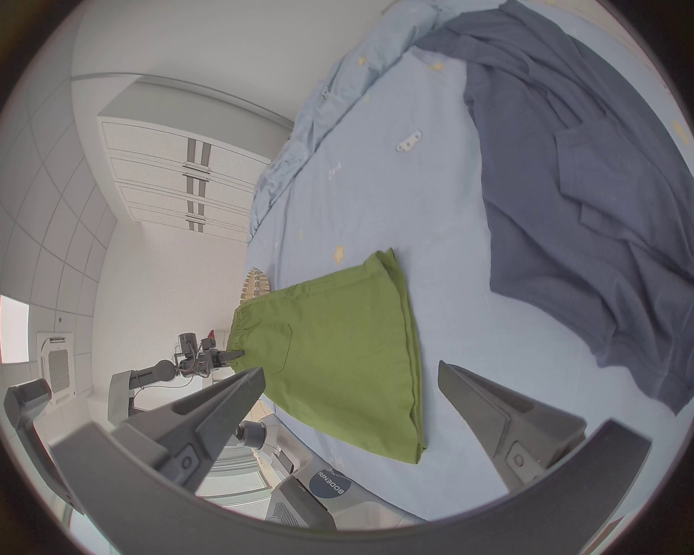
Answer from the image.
Based on this photo, what's the distance between the spot at pixel <330, 222> and the spot at pixel <395, 178> in m? Leave out the unit. Answer: 0.178
Could you estimate how far the spot at pixel <497, 155> is from the camera in m? Leave out the unit. Answer: 0.144
How far back from the lens is the spot at pixel <200, 254> in m? Leave out the unit. Answer: 2.315
Say which is nearer to the lens: the spot at pixel <254, 213> or the spot at pixel <330, 222>. Answer: spot at pixel <330, 222>
How far away from the viewer does the spot at pixel <395, 178> sit in m? Leave out the unit. Answer: 0.276
Of the spot at pixel <439, 147> and the spot at pixel <217, 314>, which lies nearer to the camera? Answer: spot at pixel <439, 147>
What's the spatial distance between the spot at pixel <200, 254> and the spot at pixel <497, 155> in m? Leave out the unit. Answer: 3.171
